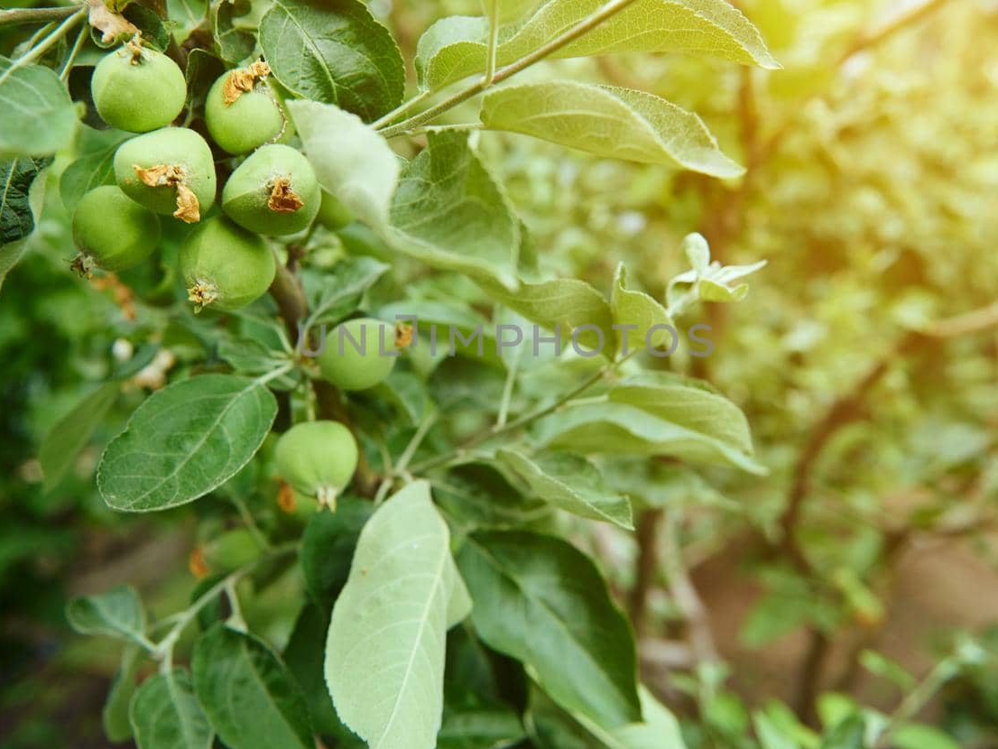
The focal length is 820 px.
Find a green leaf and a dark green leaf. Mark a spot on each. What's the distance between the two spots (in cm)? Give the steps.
Green leaf: at (620, 32), depth ≈ 18.3 cm
Dark green leaf: at (553, 621), depth ≈ 23.8 cm
Offset across the image ≈ 15.1 cm
Depth offset = 23.8 − 18.3 = 5.5 cm
Total distance = √(offset across the image² + depth offset²) = √(15.1² + 5.5²) = 16.1 cm
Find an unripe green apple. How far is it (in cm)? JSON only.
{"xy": [168, 172], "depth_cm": 16.7}
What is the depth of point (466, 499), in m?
0.252
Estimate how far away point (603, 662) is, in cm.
23.3
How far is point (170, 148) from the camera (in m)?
0.168
